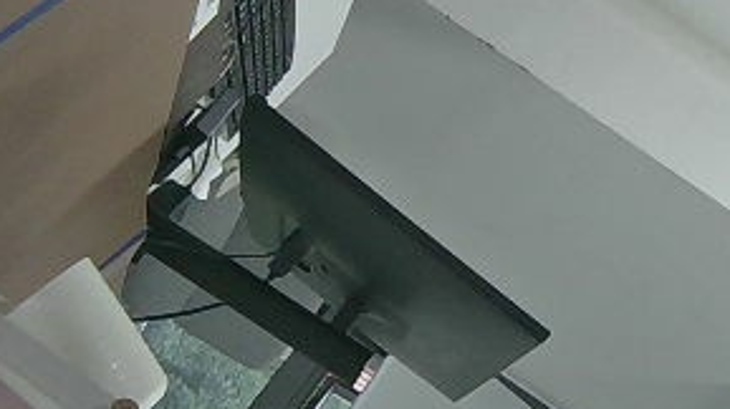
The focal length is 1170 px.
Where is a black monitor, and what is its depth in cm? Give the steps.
Pixel: (407, 299)
Edge pixels: (240, 163), (500, 372)
Span in the image = sqrt((500 - 240)^2 + (372 - 163)^2) = 334 px
Physical span ≈ 31.6 cm
Depth = focal length * physical span / span in the image = 1170 * 31.6 / 334 = 110.7 cm
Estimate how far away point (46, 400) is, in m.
0.600
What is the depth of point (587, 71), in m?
2.443
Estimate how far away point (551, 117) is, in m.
2.428
